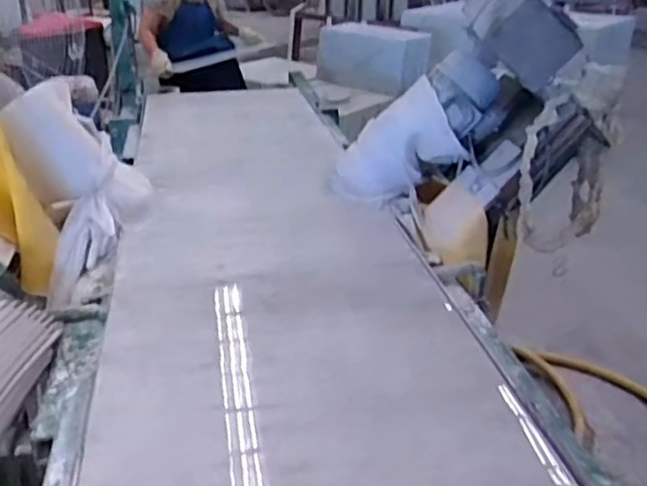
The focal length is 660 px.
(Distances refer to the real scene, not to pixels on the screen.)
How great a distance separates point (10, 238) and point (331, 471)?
886 millimetres

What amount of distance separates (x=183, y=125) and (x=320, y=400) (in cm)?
147.5

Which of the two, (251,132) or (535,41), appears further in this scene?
(251,132)

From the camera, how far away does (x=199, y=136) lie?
2.15 m

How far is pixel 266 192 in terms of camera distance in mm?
1746

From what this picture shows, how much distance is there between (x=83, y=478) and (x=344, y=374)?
40.1cm

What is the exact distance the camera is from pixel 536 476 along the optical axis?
851 mm

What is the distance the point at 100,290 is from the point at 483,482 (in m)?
0.81

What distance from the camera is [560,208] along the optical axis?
1.71 meters

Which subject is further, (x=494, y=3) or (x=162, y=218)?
(x=162, y=218)

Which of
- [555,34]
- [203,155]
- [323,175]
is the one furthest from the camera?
[203,155]

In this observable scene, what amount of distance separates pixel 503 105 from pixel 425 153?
0.729 ft

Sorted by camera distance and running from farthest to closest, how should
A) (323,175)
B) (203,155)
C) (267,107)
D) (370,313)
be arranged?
(267,107), (203,155), (323,175), (370,313)

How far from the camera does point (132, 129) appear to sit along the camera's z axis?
221.2 cm

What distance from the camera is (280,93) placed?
248.2 cm

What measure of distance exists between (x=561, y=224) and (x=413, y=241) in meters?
0.51

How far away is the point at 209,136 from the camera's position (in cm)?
215.5

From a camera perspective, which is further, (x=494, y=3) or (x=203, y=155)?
(x=203, y=155)

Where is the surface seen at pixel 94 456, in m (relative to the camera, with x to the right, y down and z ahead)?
(-0.297, 0.275, 0.857)

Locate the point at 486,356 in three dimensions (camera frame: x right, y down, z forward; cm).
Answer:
(26.6, 18.4, 108.2)

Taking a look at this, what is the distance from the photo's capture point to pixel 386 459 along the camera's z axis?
867 millimetres

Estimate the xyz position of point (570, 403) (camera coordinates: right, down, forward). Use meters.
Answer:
(0.891, 0.576, 2.407)

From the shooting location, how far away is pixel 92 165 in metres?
1.45
